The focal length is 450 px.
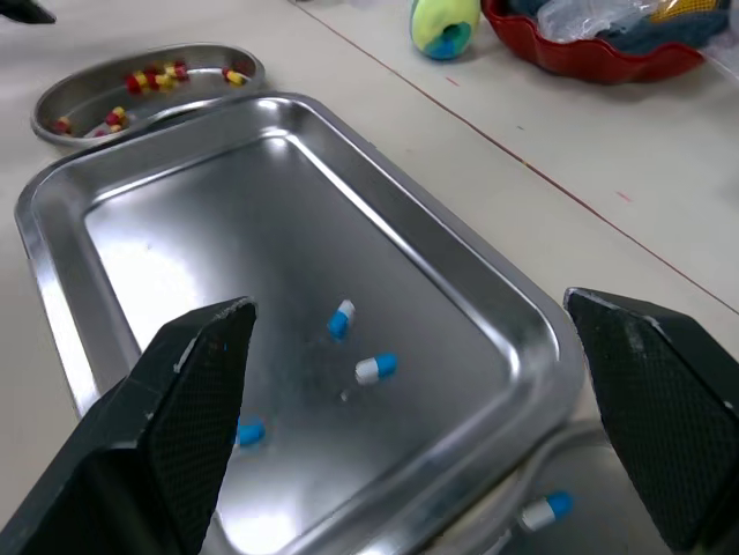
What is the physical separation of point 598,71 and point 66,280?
415 millimetres

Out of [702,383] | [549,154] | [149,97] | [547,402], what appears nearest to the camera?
[702,383]

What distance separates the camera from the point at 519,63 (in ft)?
1.381

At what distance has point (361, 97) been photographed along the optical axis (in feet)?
1.247

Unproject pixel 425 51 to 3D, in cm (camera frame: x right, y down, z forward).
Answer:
(5.0, -21.0, 41.3)

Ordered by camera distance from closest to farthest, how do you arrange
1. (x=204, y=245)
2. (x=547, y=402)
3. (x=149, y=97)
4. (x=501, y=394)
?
1. (x=547, y=402)
2. (x=501, y=394)
3. (x=204, y=245)
4. (x=149, y=97)

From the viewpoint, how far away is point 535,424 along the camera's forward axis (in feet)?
0.614

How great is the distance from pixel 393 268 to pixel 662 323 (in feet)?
0.654

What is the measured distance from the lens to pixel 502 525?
173 millimetres

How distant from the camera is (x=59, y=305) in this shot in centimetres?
22.0

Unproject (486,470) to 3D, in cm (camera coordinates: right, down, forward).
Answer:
(4.5, 7.6, 17.6)

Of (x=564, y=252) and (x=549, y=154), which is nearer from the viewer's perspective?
(x=564, y=252)

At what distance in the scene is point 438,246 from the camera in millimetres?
263

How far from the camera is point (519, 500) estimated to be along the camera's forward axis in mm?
175

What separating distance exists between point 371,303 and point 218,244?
0.105 meters

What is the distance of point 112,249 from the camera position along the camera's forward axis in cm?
27.4

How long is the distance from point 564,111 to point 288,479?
0.347 meters

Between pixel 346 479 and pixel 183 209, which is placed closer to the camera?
pixel 346 479

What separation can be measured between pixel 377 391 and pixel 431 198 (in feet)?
0.399

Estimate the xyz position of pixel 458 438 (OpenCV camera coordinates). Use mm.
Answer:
(40, 72, 202)

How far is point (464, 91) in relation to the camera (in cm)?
38.8

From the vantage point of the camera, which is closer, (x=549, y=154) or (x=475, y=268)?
(x=475, y=268)

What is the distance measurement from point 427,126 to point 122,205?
23.0cm
